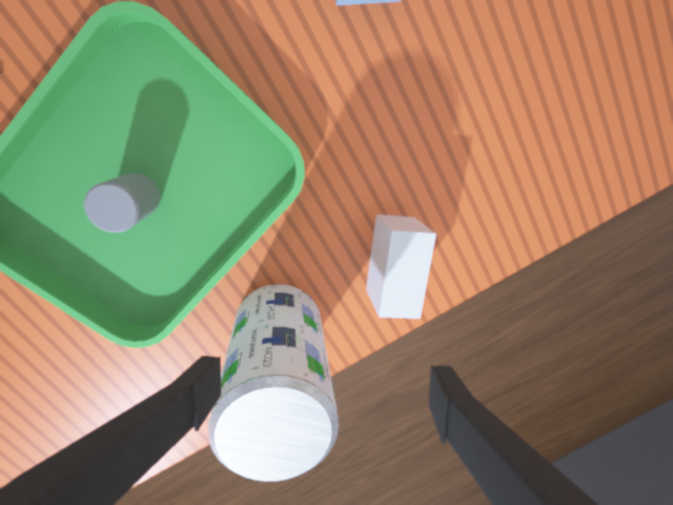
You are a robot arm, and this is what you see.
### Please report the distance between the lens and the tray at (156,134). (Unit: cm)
25.8

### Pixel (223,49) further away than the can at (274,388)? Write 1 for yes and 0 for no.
1

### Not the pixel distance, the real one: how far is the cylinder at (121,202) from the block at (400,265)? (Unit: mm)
172

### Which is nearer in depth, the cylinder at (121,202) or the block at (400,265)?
cylinder

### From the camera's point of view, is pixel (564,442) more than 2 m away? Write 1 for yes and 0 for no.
0

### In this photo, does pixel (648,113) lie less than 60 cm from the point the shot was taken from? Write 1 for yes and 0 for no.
1

